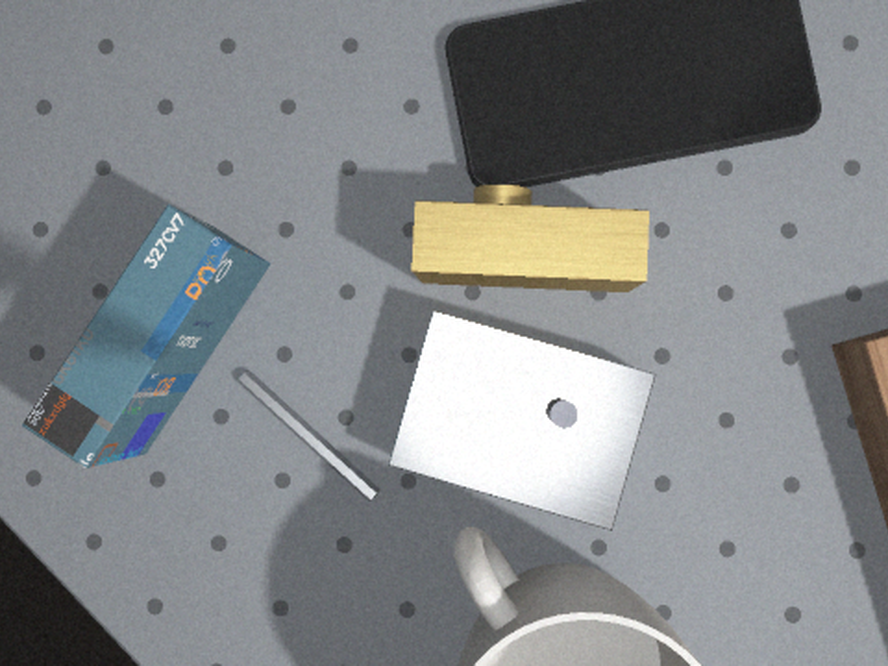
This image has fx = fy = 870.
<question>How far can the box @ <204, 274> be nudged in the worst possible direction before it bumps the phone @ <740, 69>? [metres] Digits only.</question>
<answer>0.089</answer>
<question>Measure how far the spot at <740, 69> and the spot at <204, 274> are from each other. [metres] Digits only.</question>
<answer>0.223</answer>
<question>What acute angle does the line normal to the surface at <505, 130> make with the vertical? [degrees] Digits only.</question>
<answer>0</answer>
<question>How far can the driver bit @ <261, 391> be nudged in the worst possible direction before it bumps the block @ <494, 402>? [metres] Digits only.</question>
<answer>0.013</answer>
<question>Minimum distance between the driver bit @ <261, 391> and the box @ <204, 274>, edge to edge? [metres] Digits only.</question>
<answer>0.016</answer>
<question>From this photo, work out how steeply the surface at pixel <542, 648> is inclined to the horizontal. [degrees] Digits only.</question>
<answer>0</answer>
